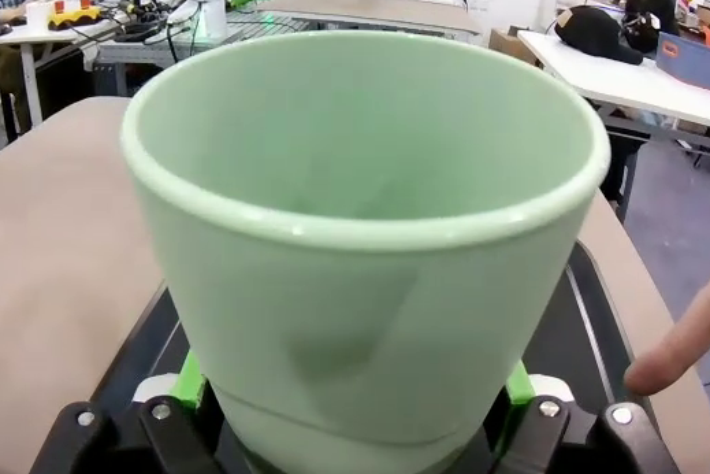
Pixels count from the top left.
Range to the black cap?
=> About 111.8 centimetres
